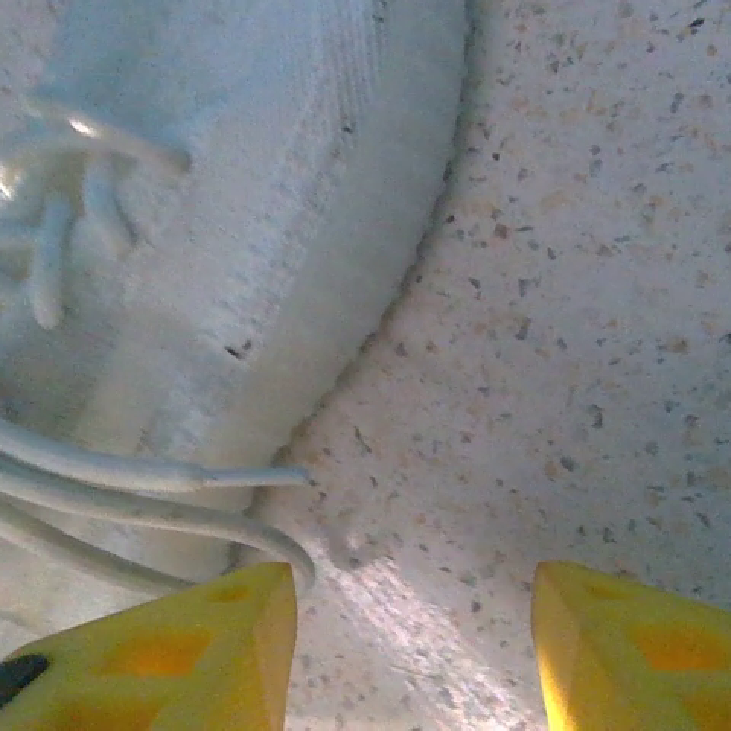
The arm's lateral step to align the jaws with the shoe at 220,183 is 0.04 m to the left.
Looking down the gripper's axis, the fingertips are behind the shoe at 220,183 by 0.05 m.
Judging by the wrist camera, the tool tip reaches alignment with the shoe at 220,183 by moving up.
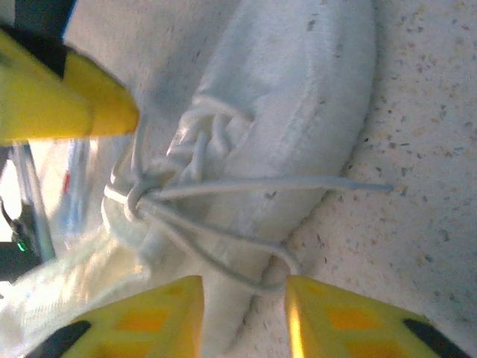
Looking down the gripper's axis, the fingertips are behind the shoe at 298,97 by 0.06 m.
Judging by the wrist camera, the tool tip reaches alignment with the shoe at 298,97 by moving up.
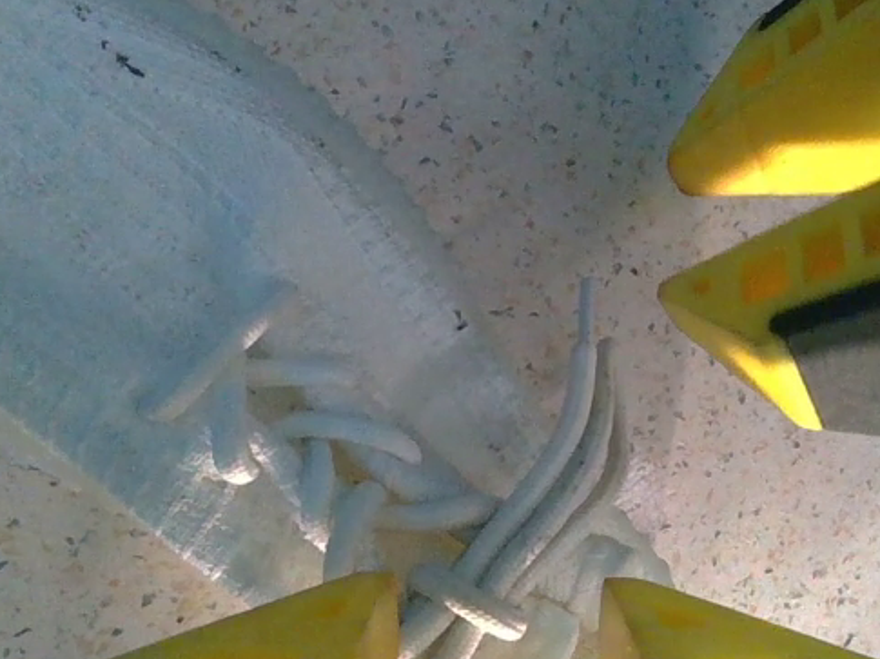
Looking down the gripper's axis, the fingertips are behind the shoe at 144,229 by 0.06 m.
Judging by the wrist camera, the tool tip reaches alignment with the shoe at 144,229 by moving up.
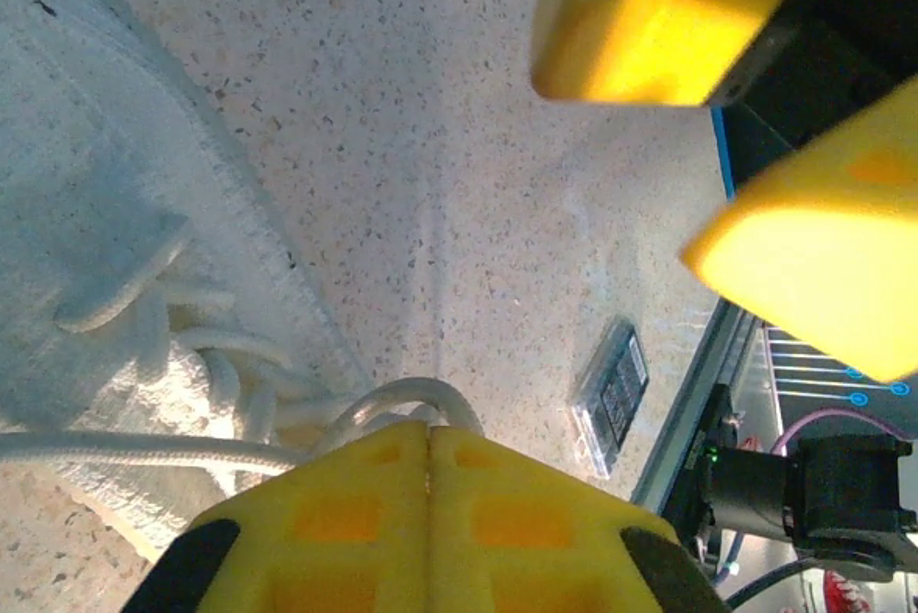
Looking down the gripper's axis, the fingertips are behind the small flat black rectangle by 0.21 m.
